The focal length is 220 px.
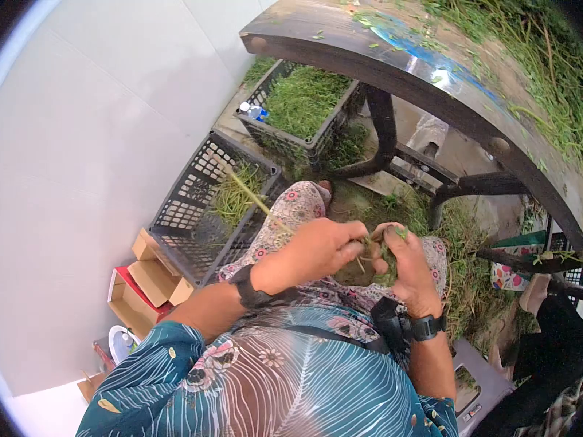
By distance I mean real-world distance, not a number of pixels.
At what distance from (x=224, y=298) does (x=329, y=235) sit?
0.485 ft

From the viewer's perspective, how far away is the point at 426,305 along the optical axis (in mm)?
242

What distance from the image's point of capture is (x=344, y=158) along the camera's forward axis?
92.7cm

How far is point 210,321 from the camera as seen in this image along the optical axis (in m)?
0.249

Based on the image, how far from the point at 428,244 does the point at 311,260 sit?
1.090 feet

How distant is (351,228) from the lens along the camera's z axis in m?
0.256

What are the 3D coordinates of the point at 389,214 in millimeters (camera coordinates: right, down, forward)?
(410, -20, 877)

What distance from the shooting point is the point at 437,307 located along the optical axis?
0.778 feet

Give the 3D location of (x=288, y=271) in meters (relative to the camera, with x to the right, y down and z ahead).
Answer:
(-0.004, 0.059, 0.247)

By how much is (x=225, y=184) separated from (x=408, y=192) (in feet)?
2.693

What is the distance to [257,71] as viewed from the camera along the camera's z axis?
3.530ft

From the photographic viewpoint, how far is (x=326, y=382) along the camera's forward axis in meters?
0.186

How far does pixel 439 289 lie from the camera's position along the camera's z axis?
367 millimetres

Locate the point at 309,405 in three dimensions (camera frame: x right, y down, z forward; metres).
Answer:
(0.016, 0.173, 0.153)

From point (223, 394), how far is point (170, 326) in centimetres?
12.6

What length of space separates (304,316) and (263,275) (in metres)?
0.098

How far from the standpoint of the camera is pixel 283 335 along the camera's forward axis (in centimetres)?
24.6
